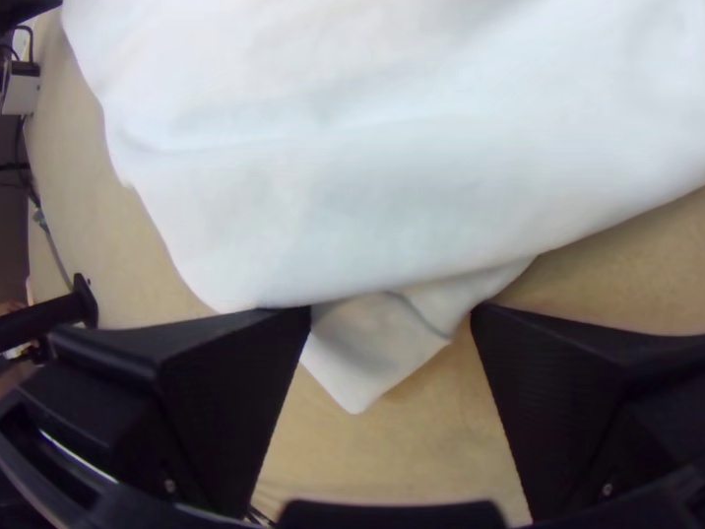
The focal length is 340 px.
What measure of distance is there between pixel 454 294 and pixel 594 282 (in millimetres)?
54

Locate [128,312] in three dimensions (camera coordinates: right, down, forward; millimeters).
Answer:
(-167, 40, 210)

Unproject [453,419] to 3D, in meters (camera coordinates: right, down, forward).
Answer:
(0.041, 0.068, 0.131)

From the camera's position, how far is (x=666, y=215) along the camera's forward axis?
3.18 inches

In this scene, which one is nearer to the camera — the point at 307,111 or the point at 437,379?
the point at 307,111

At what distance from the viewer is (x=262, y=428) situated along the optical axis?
79 millimetres

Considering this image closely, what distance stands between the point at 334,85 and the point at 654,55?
120mm

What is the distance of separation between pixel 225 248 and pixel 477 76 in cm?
9.6

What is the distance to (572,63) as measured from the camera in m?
0.075

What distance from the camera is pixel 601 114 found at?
0.072m

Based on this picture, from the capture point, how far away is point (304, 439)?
0.550 feet

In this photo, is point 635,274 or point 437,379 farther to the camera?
point 437,379

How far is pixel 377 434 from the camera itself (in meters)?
0.148

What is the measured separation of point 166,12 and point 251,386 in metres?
0.190

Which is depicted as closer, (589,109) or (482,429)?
(589,109)

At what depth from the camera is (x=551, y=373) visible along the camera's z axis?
59 millimetres

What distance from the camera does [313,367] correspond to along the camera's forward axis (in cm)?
11.6
